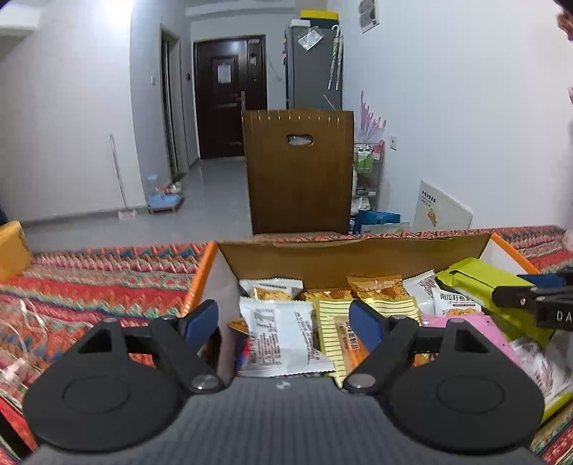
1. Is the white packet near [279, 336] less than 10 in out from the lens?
Yes
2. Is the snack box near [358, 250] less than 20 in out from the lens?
Yes
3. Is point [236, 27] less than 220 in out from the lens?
Yes
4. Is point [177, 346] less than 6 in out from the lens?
Yes
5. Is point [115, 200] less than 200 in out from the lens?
Yes
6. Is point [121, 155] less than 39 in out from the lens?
No
